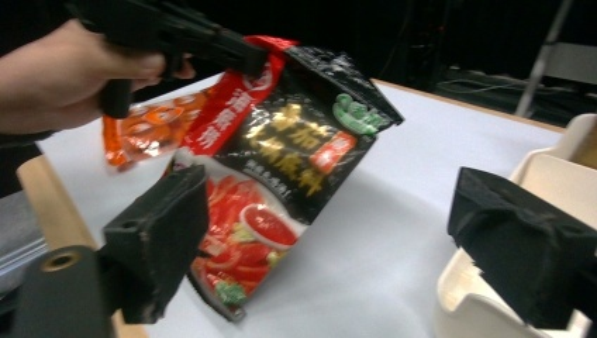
(1) Say the depth of the surface at 244,292.
A: 37 cm
B: 22 cm
Solution: B: 22 cm
(2) Work out how far the surface at 355,223 is from the camera's viewpoint.
A: 63 cm
B: 7 cm
C: 31 cm
D: 15 cm
Solution: C: 31 cm
(3) How far is the surface at 372,76 to the surface at 430,293?
A: 159 cm
B: 89 cm
Solution: A: 159 cm
(4) i need the depth for the surface at 264,75
A: 51 cm
B: 12 cm
C: 25 cm
D: 104 cm
Solution: C: 25 cm
